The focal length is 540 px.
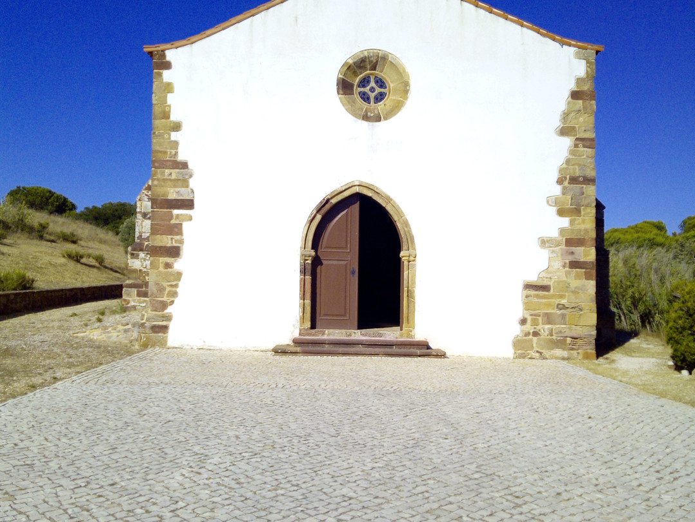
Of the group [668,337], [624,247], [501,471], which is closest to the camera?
[501,471]

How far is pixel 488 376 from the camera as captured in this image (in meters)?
7.04

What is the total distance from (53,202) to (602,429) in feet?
129

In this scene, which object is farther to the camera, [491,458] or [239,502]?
[491,458]

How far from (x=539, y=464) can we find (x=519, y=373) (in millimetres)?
3582

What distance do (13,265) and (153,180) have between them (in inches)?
412

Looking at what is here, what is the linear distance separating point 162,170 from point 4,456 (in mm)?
5668

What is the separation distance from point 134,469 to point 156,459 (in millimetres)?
211

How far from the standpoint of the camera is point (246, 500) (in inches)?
124

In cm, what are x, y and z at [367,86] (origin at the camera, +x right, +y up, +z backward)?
(33, 286, -887)

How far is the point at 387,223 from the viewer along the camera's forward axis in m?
14.6

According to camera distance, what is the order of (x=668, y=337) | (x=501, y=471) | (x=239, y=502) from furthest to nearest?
(x=668, y=337)
(x=501, y=471)
(x=239, y=502)

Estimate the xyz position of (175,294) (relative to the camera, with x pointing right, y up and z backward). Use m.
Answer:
(-2.73, -0.54, -8.62)

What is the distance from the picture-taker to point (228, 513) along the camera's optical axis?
298 centimetres

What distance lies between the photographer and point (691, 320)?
7204 mm

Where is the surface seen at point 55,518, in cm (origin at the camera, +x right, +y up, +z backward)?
(-154, -135, -285)

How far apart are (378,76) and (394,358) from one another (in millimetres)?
4541

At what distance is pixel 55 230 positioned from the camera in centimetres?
2390

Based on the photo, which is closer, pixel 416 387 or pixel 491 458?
pixel 491 458

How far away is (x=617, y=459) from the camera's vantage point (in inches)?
159

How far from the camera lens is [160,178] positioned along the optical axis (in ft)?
28.3

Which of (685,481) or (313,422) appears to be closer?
(685,481)

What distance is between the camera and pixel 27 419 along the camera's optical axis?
182 inches
